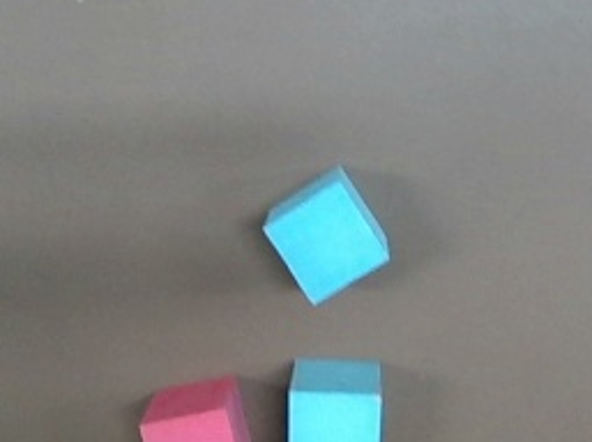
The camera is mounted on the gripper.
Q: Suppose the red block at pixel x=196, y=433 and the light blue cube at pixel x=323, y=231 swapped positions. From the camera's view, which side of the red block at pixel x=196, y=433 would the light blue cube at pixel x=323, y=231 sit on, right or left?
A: Left.
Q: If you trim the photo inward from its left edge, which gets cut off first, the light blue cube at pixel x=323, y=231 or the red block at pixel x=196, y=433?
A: The red block.
